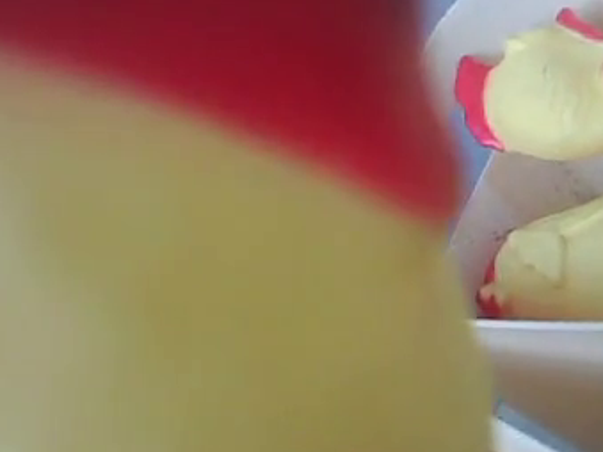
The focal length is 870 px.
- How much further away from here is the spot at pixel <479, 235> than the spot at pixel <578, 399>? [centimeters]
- Approx. 9.4 centimetres
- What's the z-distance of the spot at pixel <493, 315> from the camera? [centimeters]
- Approx. 34.6 centimetres
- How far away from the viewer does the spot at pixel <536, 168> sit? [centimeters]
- Approx. 35.3 centimetres
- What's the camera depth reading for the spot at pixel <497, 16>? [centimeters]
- Approx. 36.7 centimetres
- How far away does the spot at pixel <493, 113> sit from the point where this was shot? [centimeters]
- Approx. 34.7 centimetres
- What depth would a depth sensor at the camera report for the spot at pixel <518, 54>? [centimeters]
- Approx. 34.3 centimetres
